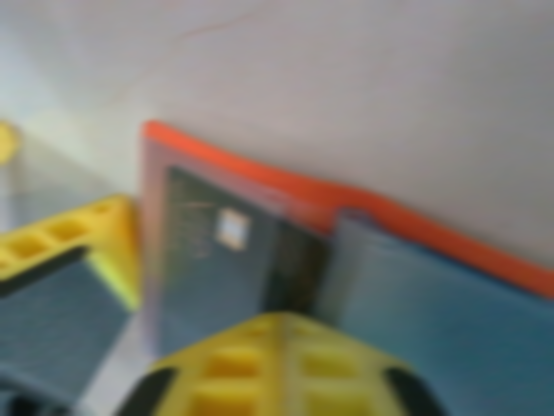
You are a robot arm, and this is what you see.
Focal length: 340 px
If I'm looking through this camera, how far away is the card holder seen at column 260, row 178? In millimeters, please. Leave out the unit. 93
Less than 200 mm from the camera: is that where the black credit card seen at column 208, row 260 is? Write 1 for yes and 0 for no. 1
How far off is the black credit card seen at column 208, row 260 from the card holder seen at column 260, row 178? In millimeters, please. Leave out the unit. 35
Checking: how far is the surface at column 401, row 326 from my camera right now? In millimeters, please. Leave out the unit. 83
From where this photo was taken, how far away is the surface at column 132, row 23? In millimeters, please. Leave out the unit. 107
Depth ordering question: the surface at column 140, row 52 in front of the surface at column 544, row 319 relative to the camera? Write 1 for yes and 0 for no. 0
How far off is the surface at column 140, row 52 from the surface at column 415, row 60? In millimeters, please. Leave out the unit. 85
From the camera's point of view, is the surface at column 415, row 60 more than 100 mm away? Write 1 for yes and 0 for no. 0
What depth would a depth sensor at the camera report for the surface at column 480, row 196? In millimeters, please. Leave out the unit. 69
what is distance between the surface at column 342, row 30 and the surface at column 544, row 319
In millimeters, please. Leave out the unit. 73
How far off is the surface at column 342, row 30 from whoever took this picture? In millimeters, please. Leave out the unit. 74
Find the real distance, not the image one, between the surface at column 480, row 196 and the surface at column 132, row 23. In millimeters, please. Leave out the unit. 110
